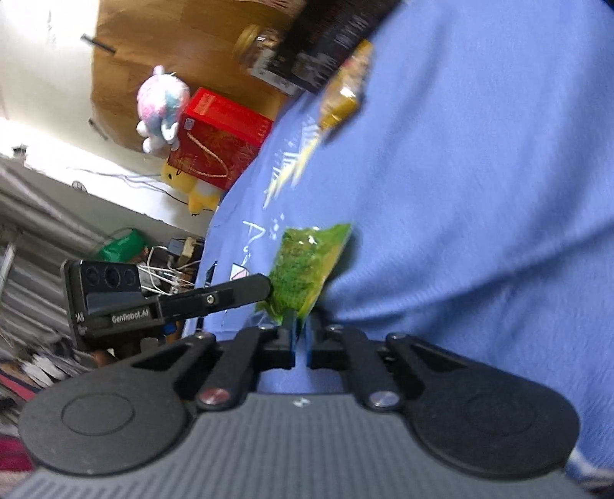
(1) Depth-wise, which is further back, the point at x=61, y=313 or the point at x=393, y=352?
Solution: point at x=61, y=313
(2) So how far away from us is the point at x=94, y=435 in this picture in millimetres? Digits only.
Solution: 33
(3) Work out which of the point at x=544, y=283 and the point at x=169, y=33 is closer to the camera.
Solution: point at x=544, y=283
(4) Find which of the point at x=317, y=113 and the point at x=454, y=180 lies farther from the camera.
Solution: point at x=317, y=113
